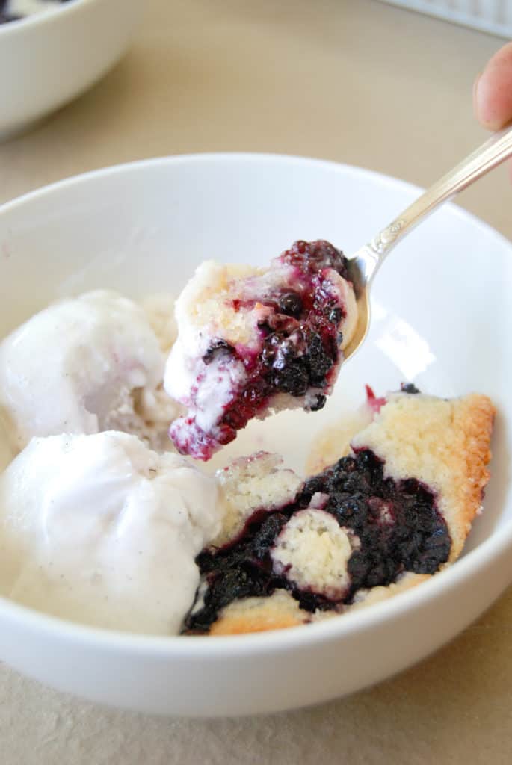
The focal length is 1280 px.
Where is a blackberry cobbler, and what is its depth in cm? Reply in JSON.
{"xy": [347, 518], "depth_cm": 28.6}
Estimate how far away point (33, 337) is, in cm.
33.3
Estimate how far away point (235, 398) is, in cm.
29.9
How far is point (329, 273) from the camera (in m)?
0.316
